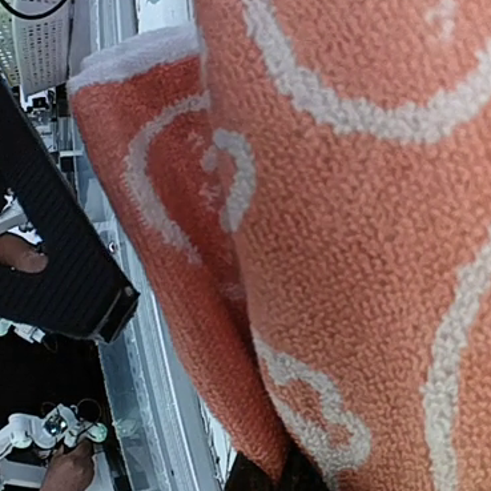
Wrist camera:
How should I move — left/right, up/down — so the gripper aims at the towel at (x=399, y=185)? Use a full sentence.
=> The lateral and vertical move bringing the gripper in line with the towel is 1.5 cm to the right and 6.9 cm up.
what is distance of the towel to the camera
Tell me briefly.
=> The towel appears at a camera distance of 5.5 cm.
